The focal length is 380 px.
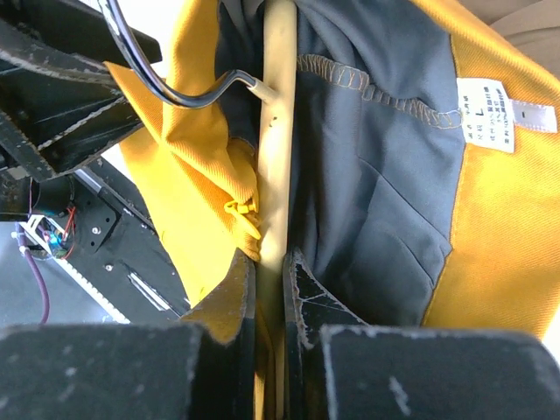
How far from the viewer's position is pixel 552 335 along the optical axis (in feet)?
1.235

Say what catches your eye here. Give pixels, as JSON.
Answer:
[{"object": "pale hanger", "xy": [276, 131]}]

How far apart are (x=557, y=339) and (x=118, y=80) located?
0.446 m

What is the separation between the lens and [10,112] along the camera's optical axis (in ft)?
0.518

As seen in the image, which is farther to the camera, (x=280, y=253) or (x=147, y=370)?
(x=280, y=253)

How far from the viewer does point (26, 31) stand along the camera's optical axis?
0.617ft

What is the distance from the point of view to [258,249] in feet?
0.409

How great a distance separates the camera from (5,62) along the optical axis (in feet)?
0.484

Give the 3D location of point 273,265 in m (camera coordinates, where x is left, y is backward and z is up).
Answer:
(0.002, -0.121, -0.018)

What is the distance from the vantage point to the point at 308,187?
0.539ft

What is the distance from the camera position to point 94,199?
1.682ft

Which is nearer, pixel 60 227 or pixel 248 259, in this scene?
pixel 248 259

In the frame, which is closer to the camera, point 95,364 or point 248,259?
point 95,364

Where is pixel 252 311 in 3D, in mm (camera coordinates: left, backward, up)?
(6, -87, -23)

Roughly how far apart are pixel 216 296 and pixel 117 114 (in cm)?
14.7

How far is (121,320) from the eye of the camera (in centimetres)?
50.1

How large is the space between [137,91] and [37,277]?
0.493 m
